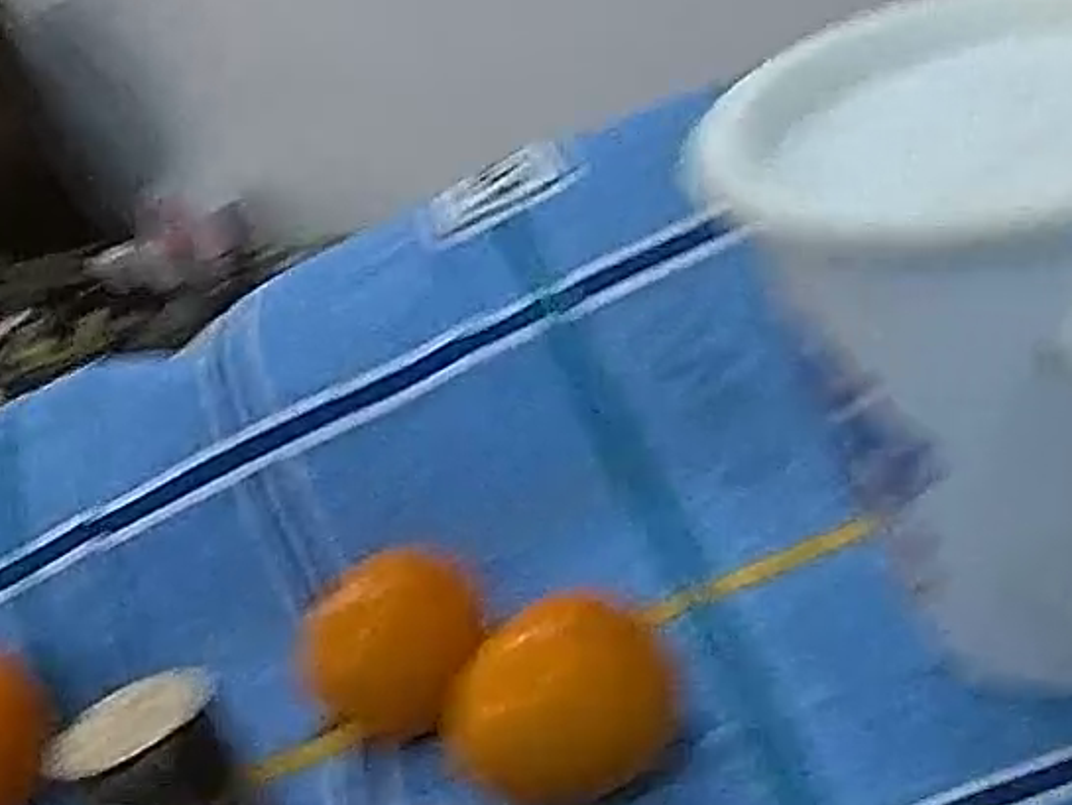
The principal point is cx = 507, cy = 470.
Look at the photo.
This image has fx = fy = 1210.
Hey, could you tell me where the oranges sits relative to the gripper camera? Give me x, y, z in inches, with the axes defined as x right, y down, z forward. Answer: (0.2, 1.3, 8.0)
